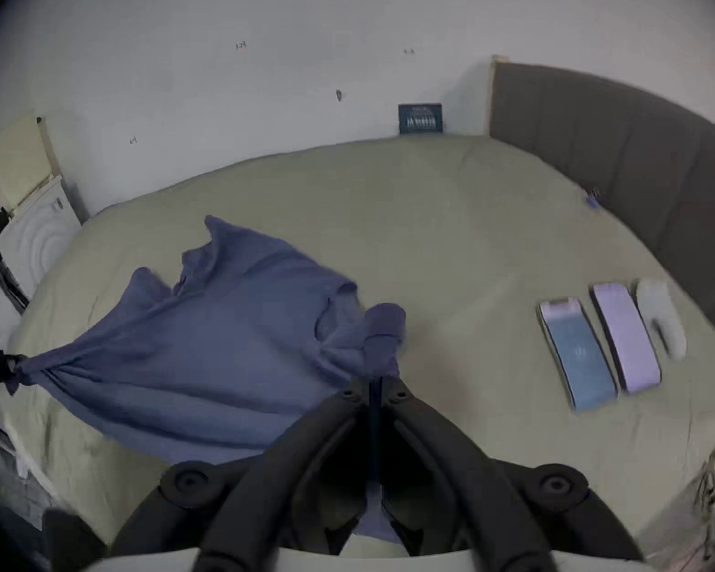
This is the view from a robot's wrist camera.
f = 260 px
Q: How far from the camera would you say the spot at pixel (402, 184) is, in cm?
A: 51.2 cm.
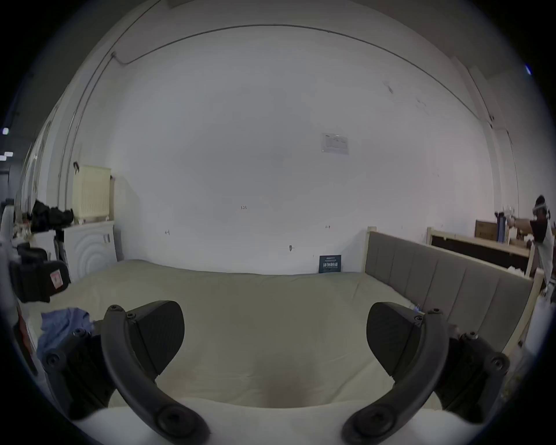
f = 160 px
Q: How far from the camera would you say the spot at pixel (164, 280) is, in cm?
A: 84.1 cm.
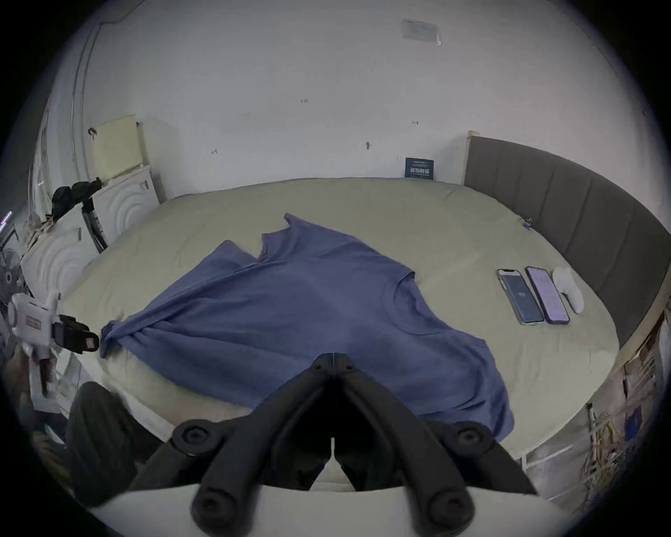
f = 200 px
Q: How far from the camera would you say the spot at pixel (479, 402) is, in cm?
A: 14.9 cm.
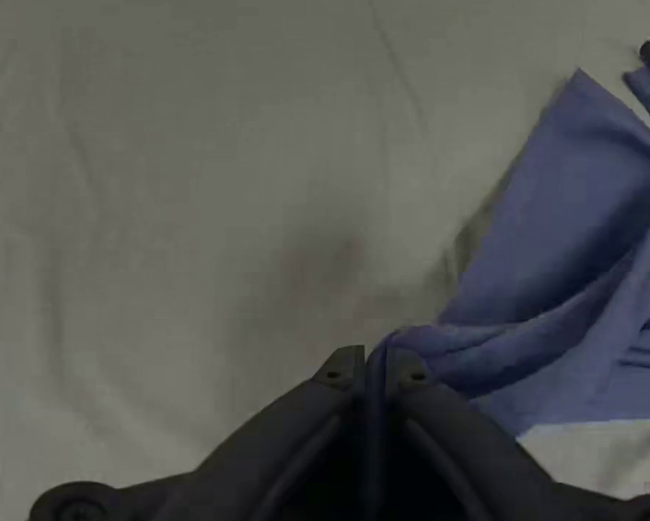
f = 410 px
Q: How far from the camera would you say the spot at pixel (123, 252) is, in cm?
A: 24.6 cm.
